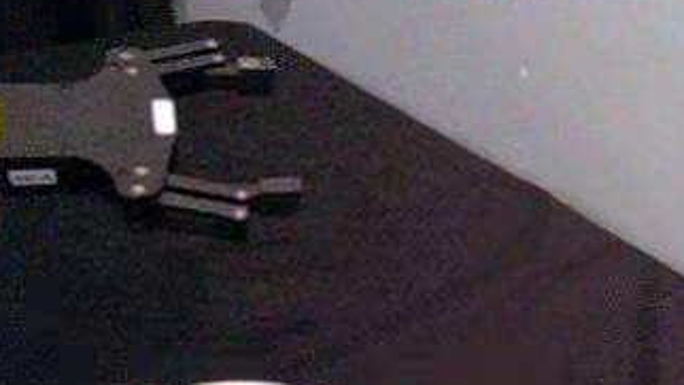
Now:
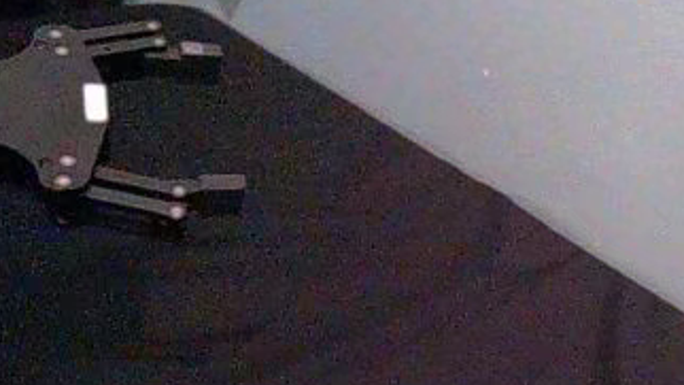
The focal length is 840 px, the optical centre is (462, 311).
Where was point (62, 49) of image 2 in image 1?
[133, 69]
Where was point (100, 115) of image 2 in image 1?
[169, 128]
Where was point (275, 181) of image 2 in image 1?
[324, 182]
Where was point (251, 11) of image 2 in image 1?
[297, 22]
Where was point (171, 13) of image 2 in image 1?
[226, 30]
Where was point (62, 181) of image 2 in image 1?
[137, 190]
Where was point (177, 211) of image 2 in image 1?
[240, 213]
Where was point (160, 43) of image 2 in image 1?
[219, 59]
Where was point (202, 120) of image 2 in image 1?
[255, 127]
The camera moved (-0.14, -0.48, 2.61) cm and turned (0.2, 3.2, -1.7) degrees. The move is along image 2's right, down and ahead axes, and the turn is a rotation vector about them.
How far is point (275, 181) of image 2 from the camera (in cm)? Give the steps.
In image 1: (324, 182)
Lens distortion: small
With the camera's turn undone = (324, 182) rotated by (-0.2, -3.2, 1.7) degrees = (279, 179)
Parallax in x = 279 - 275 = 4 px, too small to triangulate
Estimated depth ≈ 56.7 cm
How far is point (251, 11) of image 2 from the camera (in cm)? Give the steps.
In image 1: (297, 22)
Lens distortion: small
With the camera's turn undone = (297, 22) rotated by (-0.2, -3.2, 1.7) degrees = (257, 16)
Parallax in x = 257 - 251 = 6 px, too small to triangulate
Estimated depth ≈ 75.3 cm
